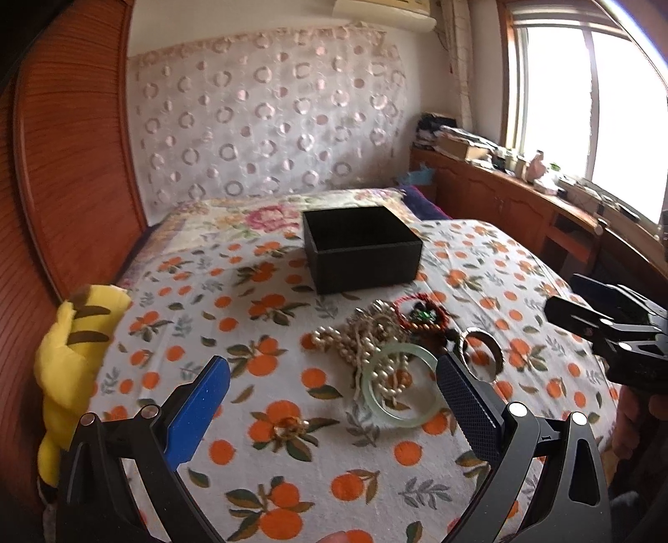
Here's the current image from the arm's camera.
1. I'd like to know which is nearer the camera: the surface at column 262, row 188 or the surface at column 124, row 354.
the surface at column 124, row 354
2. depth from camera for the surface at column 375, row 454
A rough figure will do.
6 inches
3. Along the viewing direction, how far away is the surface at column 491, row 310? A rough figure will do.
11 inches
